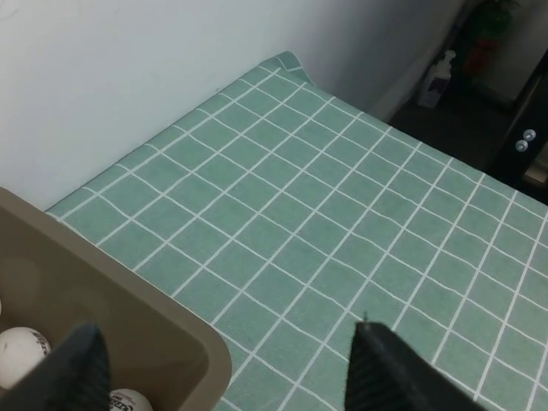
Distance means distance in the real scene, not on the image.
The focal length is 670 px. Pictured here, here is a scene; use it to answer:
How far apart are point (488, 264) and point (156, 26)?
39.4 centimetres

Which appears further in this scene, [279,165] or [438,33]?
[438,33]

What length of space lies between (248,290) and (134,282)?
0.533ft

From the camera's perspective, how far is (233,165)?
0.682m

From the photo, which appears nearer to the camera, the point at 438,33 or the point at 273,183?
the point at 273,183

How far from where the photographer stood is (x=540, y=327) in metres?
0.634

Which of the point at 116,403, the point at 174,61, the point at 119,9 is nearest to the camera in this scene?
the point at 116,403

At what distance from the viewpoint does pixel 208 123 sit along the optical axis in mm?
725

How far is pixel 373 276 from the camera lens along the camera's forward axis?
2.032 ft

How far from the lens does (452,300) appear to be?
62.5cm

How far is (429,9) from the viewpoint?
5.930 ft

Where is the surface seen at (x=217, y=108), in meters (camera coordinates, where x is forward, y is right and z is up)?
(0.753, -0.064, 0.110)

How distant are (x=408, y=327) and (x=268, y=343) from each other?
5.21 inches

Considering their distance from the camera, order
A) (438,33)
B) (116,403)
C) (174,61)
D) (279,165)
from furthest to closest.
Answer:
1. (438,33)
2. (279,165)
3. (174,61)
4. (116,403)

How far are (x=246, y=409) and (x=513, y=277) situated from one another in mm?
332

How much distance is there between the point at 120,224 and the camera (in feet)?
1.877

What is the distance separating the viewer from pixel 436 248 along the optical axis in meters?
0.676

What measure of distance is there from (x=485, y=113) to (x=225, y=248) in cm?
219.1

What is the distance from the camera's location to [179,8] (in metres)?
0.593

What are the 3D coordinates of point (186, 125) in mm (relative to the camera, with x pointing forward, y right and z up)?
(711, -94, 86)

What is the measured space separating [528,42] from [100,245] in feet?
7.157

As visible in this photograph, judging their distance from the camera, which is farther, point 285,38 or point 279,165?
point 285,38

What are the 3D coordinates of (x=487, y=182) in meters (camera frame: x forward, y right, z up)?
(0.797, 0.245, 0.027)
